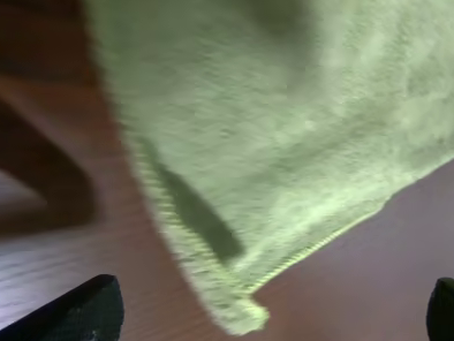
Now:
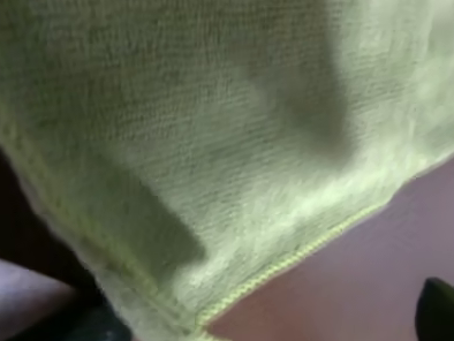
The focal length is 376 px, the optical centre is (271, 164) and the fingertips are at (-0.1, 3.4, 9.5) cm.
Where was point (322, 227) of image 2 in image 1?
[327, 231]
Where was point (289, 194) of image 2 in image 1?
[303, 206]
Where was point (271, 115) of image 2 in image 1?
[292, 153]
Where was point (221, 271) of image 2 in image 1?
[255, 262]
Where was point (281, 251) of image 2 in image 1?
[297, 249]
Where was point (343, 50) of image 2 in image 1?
[340, 102]
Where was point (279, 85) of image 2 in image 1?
[297, 132]
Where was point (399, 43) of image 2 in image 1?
[382, 93]
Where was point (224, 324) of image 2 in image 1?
[259, 298]
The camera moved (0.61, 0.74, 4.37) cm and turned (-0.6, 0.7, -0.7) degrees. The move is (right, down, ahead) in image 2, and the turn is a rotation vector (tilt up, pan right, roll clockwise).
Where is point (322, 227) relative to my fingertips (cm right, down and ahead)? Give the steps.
Match in image 1: (327, 231)
Lens distortion: small
With the camera's turn undone = (327, 231) rotated by (0.6, -0.7, 0.7) degrees = (321, 227)
Shift in x = 321 - 322 = -1 px, too small to triangulate
Depth by eye ≈ 14.1 cm
Right of the camera = (x - centre x) * depth / focal length = (322 - 271) * 14.1 / 376 = 1.9 cm
Down from the camera = (y - centre y) * depth / focal length = (227 - 164) * 14.1 / 376 = 2.4 cm
From the fingertips = (right, down, depth) - fingertips = (1.9, 2.4, 14.1) - (-0.1, 3.4, 9.5) = (2.0, -1.0, 4.6) cm
If I closed now, would that point be between the fingertips? no
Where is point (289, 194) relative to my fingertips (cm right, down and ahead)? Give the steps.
Match in image 1: (303, 206)
Lens distortion: small, but the parallax is too slight for a reliable depth
Depth by eye ≈ 12.2 cm
Right of the camera = (x - centre x) * depth / focal length = (289 - 271) * 12.2 / 376 = 0.6 cm
Down from the camera = (y - centre y) * depth / focal length = (194 - 164) * 12.2 / 376 = 1.0 cm
From the fingertips = (right, down, depth) - fingertips = (0.6, 1.0, 12.2) - (-0.1, 3.4, 9.5) = (0.7, -2.4, 2.7) cm
If I closed now, would that point be between the fingertips? no
